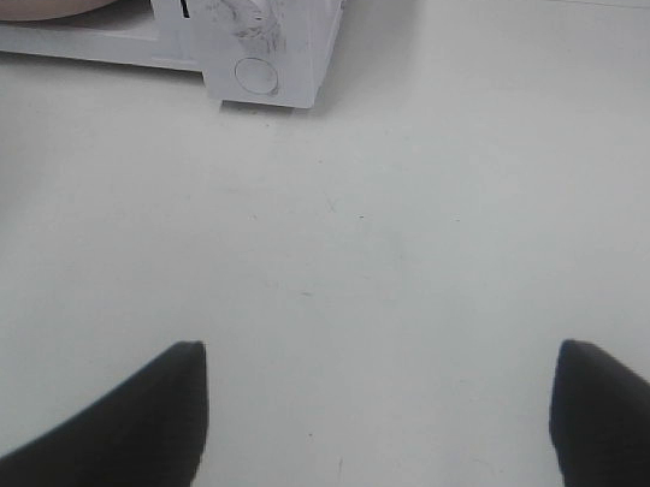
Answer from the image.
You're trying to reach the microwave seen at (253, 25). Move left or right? That's left.
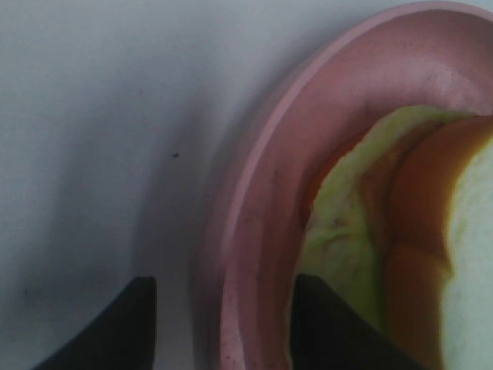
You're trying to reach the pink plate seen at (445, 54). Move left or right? That's right.
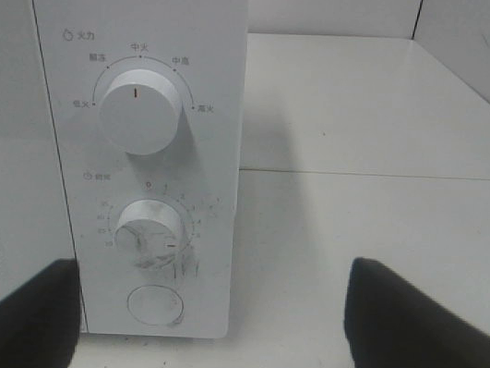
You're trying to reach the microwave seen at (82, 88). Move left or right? That's left.
